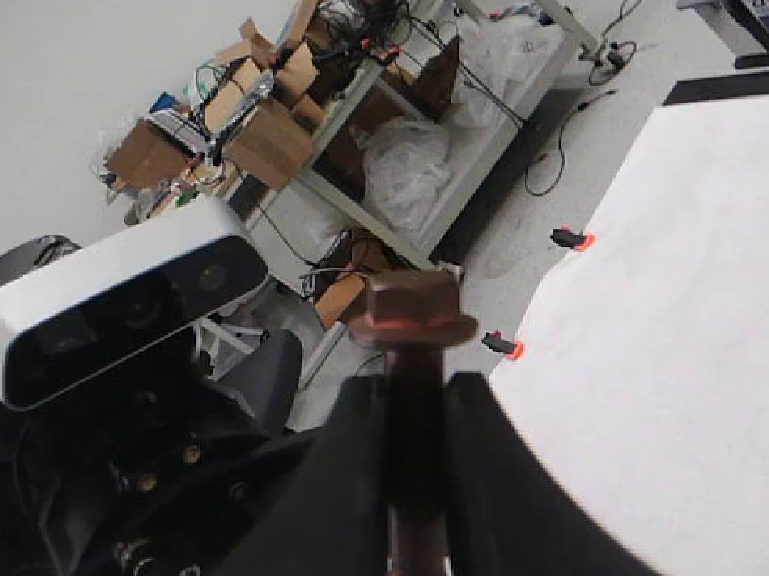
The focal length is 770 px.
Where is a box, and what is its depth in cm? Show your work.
Position in the image: (148, 158)
Edge pixels: (129, 184), (167, 138)
Size in pixels = sqrt((167 - 129)^2 + (184 - 138)^2) = 60 px
Actual size ≈ 24.9 cm
Depth = focal length * actual size / size in pixels = 770 * 24.9 / 60 = 319.6 cm
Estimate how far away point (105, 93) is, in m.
3.687
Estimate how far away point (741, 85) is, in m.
0.692
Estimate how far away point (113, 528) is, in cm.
16.2
